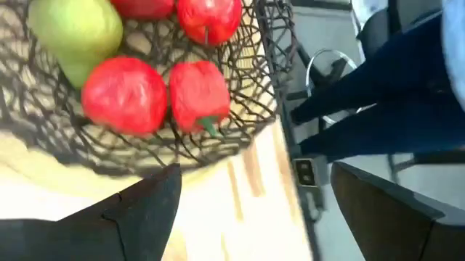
Looking at the front of a transparency of this image, is the big red fruit at (125, 101) on the left or right of the red apple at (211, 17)?
Answer: Left
If this picture were rotated 90 degrees clockwise, which of the big red fruit at (125, 101) or the red apple would be further left?
Answer: The big red fruit
For a person standing opposite the camera and facing it, which side of the red apple is the big red fruit at (125, 101) on from their point of view, left or right?
Answer: Right
